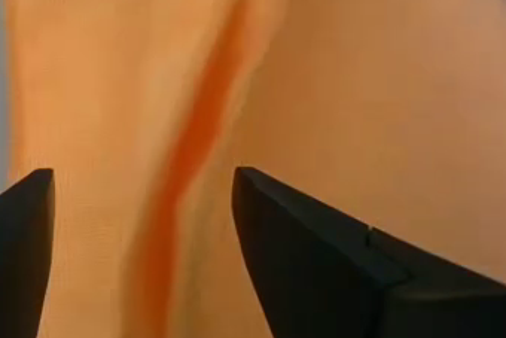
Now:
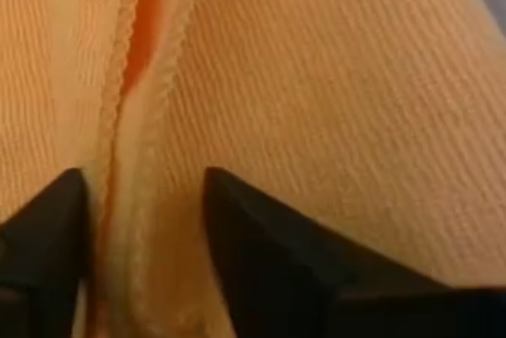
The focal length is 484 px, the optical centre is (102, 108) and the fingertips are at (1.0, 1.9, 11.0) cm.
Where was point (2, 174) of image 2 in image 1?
[104, 234]
